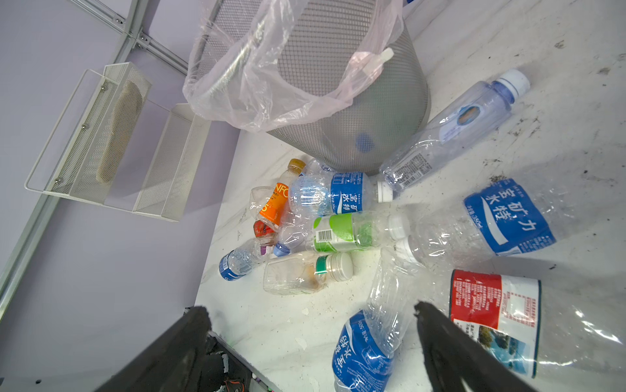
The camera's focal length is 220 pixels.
To crop the blue label located at column 509, row 221 out of the photo while keeping the white cap located at column 514, row 79, which edge should you trim from: bottom or top?
Answer: Bottom
To drag the blue label located at column 509, row 221 toward the middle of the image, which side of it do you hold, right or left?
Answer: Left
Looking from the bottom of the picture upward, is the white cap located at column 514, row 79 seen earlier than the red-and-white label located at column 494, row 302?
Answer: No
Suppose the right side of the image were blacked out. Would the white cap located at column 514, row 79 be hidden?
Answer: Yes
